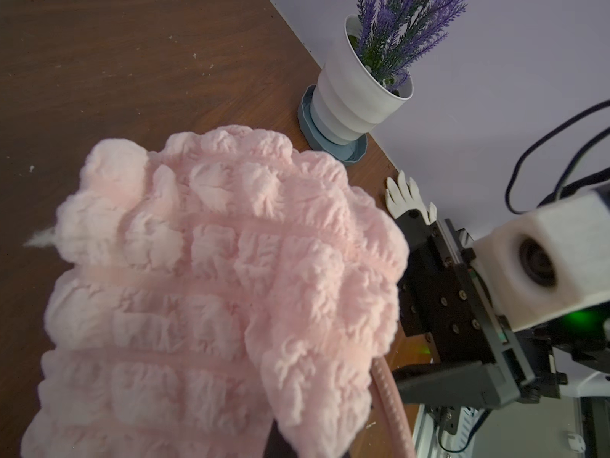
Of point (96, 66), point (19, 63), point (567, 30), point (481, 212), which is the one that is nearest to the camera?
point (19, 63)

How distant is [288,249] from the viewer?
8.2 cm

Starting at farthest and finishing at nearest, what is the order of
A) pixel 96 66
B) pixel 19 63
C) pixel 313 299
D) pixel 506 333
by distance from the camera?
1. pixel 96 66
2. pixel 19 63
3. pixel 506 333
4. pixel 313 299

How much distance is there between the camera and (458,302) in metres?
0.148

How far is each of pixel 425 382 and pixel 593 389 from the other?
1.195ft

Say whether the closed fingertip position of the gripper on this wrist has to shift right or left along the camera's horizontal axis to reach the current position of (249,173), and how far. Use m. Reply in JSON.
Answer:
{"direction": "left", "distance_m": 0.021}

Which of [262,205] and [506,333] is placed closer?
[262,205]

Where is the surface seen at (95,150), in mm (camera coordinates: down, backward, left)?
(-27, -96, 78)

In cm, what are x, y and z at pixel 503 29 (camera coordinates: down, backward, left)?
(-28.8, -40.3, -30.8)

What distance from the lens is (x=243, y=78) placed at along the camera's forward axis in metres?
0.389

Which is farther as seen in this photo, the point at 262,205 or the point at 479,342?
the point at 479,342

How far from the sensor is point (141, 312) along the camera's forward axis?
0.092 meters

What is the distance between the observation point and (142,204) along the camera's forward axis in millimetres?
98

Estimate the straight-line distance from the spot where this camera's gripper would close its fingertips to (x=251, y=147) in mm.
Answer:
88

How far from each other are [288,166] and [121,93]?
291mm

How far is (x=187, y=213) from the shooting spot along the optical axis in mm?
98

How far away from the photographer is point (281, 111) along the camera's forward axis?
1.328 ft

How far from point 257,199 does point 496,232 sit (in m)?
0.133

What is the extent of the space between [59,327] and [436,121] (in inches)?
23.20

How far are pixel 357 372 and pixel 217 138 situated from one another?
0.096 metres

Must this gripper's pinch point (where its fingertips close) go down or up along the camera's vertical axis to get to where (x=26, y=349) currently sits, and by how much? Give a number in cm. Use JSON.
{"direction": "down", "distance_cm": 2.7}

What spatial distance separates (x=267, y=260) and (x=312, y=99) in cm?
37.2

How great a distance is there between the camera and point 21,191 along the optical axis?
21.1 centimetres

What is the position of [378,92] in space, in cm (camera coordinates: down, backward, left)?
(-16.2, -32.9, -9.3)

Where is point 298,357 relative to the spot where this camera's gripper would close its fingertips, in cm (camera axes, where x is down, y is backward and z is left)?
(-2.1, 2.7, 0.2)

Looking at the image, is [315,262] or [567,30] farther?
[567,30]

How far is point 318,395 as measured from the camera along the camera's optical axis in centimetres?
6.2
